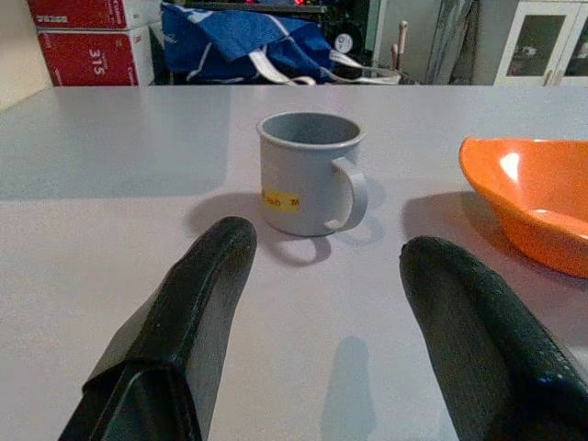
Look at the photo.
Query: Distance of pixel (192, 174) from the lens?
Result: approximately 39.6 centimeters
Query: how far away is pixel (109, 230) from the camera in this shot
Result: approximately 30.4 centimeters
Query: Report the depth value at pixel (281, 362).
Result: approximately 20.4 centimeters
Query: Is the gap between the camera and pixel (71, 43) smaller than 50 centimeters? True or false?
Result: false
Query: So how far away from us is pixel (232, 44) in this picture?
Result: approximately 78.1 centimeters
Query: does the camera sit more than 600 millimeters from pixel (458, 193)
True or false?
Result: false
